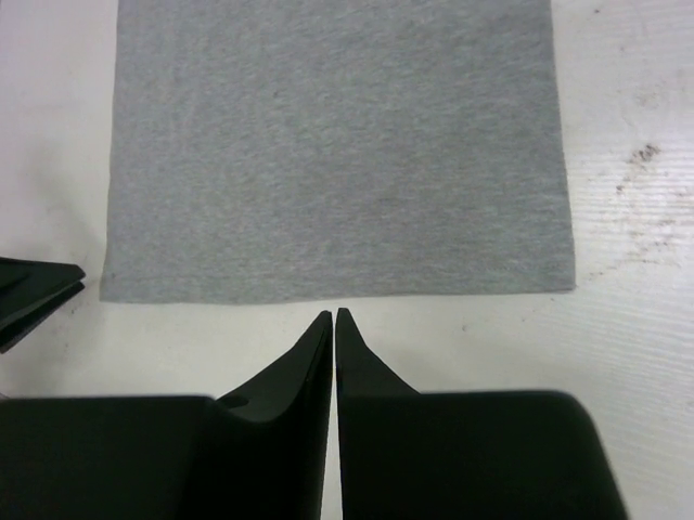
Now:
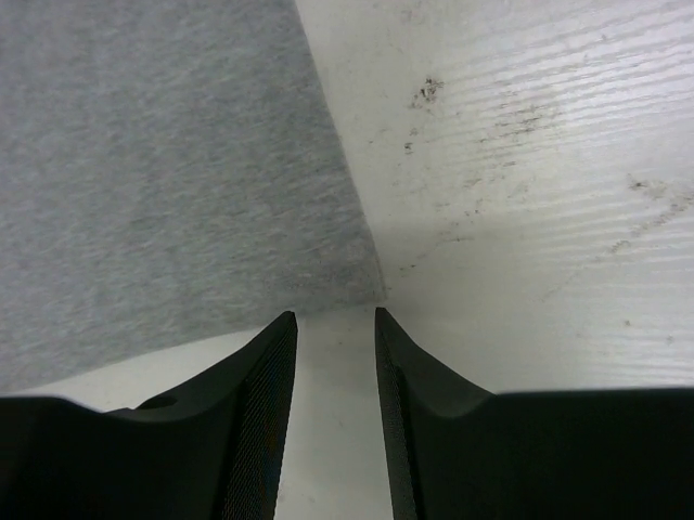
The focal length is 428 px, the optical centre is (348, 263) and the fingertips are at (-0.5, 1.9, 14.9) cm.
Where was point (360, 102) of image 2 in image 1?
[589, 151]
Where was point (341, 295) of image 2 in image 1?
[539, 281]
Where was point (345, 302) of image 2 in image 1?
[542, 286]
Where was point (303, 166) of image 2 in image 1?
[533, 185]
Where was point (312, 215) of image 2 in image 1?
[531, 220]
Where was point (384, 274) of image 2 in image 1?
[576, 274]
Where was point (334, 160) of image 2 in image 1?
[559, 186]
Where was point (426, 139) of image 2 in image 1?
[636, 185]
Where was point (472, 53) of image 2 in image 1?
[689, 134]
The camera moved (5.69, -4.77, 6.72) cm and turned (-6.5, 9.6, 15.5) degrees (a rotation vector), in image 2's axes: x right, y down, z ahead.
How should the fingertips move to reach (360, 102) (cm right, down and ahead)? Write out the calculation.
In image 1: (589, 151)
Lens distortion: small
Corrected for the turn = (589, 151) rotated by (6.5, -9.6, -15.5) degrees = (468, 57)
Parallax in x = 468 − 360 = 108 px
Pixels from centre = 468 − 348 = 120 px
Depth = (focal length × move right − pixels from centre × move ahead) ÷ parallax = (428 × 5.69 − 120 × 6.72) ÷ 108 = (2435.32 − 806.4) ÷ 108 = 1628.92 ÷ 108 = 15.1 cm
Right of the camera = (x − centre x) × depth ÷ focal length = (360 − 348) × 15.1 ÷ 428 = 0.4 cm
Down from the camera = (y − centre y) × depth ÷ focal length = (102 − 263) × 15.1 ÷ 428 = -5.7 cm
Offset = (right, down, depth) − fingertips = (0.4, -5.7, 15.1) − (-0.5, 1.9, 14.9) = (0.9, -7.6, 0.2) cm
Would the fingertips close on that exact spot? no
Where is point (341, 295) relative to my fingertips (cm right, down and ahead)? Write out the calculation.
In image 1: (539, 281)
Lens distortion: small
Corrected for the turn = (539, 281) rotated by (6.5, -9.6, -15.5) degrees = (452, 193)
Parallax in x = 452 − 341 = 111 px
Pixels from centre = 452 − 348 = 104 px
Depth = (focal length × move right − pixels from centre × move ahead) ÷ parallax = (428 × 5.69 − 104 × 6.72) ÷ 111 = (2435.32 − 698.88) ÷ 111 = 1736.44 ÷ 111 = 15.6 cm
Right of the camera = (x − centre x) × depth ÷ focal length = (341 − 348) × 15.6 ÷ 428 = -0.3 cm
Down from the camera = (y − centre y) × depth ÷ focal length = (295 − 263) × 15.6 ÷ 428 = 1.2 cm
Offset = (right, down, depth) − fingertips = (-0.3, 1.2, 15.6) − (-0.5, 1.9, 14.9) = (0.2, -0.7, 0.7) cm
Would the fingertips close on that exact spot? maybe
